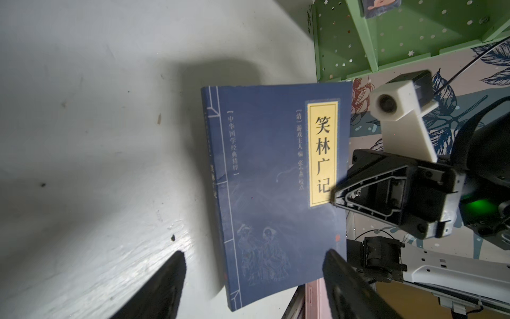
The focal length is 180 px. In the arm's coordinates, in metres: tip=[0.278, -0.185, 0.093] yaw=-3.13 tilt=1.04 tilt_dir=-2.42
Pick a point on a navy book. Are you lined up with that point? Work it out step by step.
Navy book: at (279, 129)
Spot straight below the gripper: (170, 232)
Offset right in the picture ≈ 0.052 m
Offset up in the picture ≈ 0.078 m
Picture right, in the arm's axes = (cos(yaw), sin(yaw)) = (cos(-3.13), sin(-3.13)) = (-1.000, -0.012)
Picture up, in the arm's axes = (-sin(yaw), cos(yaw)) = (0.012, -1.000)
Move = offset right × picture right + offset up × picture up = 0.052 × (-1.000, -0.012) + 0.078 × (0.012, -1.000) = (-0.051, -0.079) m
Goal = tip + move = (0.278, -0.185) + (-0.051, -0.079) = (0.227, -0.264) m
Distance to move = √((-0.051)² + (-0.079)²) = 0.094 m
Lined up (within 0.02 m)? 0.094 ≥ 0.02, so no
